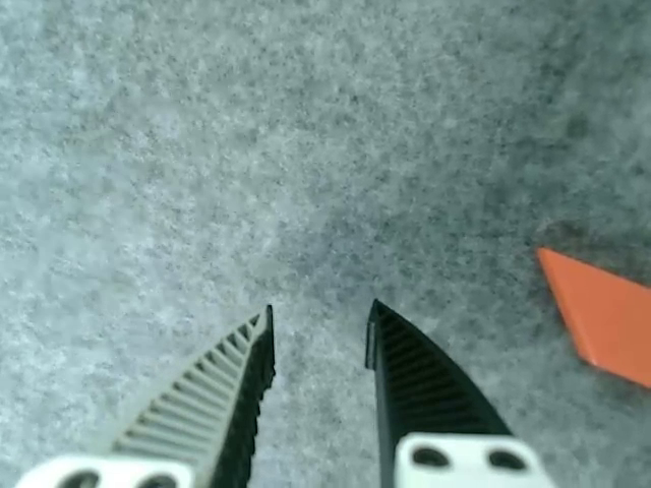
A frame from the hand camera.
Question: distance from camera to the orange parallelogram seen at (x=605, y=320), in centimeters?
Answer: about 12.4 centimeters

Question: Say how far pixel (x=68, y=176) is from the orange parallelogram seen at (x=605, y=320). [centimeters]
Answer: about 16.6 centimeters

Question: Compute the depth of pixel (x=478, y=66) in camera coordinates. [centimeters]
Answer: about 12.9 centimeters

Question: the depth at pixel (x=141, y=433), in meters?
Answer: about 0.080 meters

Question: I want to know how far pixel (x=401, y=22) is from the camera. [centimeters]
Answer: about 13.0 centimeters

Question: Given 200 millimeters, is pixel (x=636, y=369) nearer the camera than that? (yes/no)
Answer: yes

